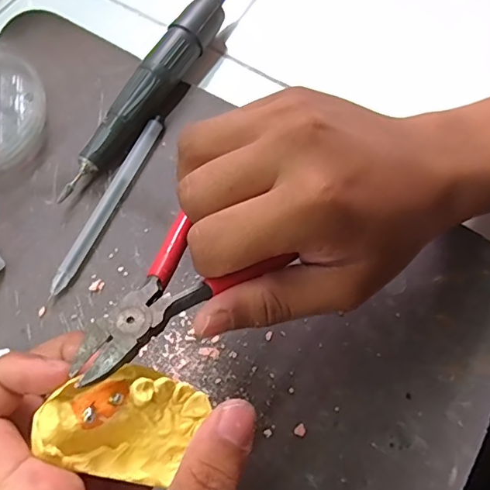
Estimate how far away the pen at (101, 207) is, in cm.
29.6
